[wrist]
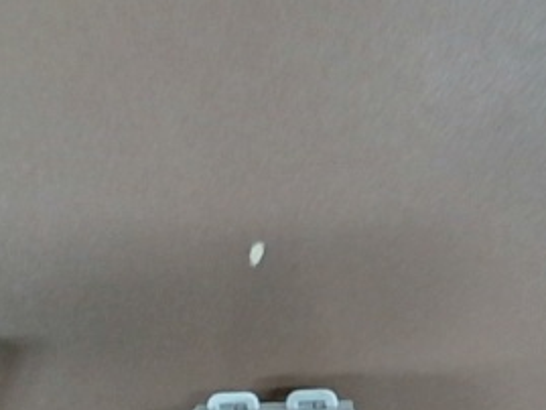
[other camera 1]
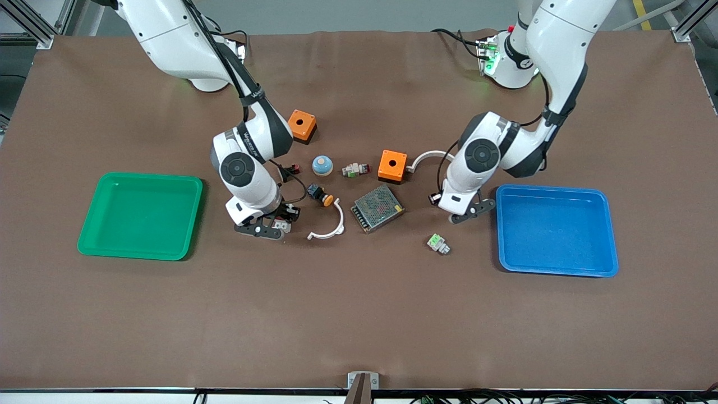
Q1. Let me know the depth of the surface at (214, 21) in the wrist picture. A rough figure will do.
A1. Approx. 181 mm

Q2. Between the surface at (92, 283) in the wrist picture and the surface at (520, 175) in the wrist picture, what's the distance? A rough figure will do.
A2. Approx. 102 mm

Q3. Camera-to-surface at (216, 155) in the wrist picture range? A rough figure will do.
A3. Approx. 182 mm

